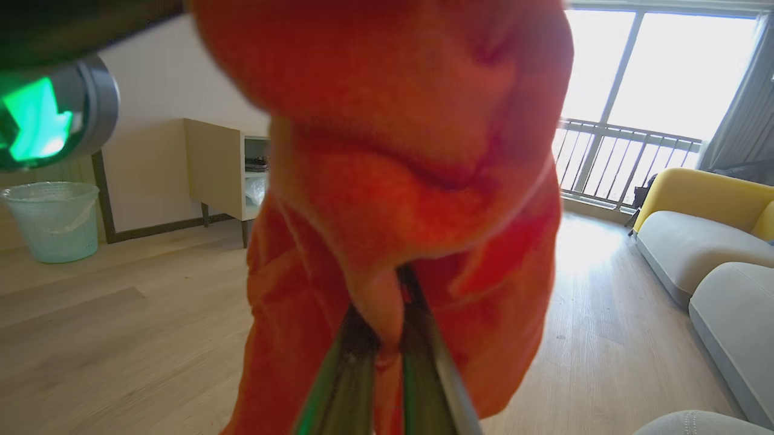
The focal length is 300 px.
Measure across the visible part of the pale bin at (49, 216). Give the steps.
Real span ≈ 28.4 cm
Endpoints: (49, 182), (49, 263)
Span in the image = 263 - 182 = 81 px
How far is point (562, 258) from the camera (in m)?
1.753
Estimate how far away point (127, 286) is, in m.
0.969
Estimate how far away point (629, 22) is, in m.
2.638
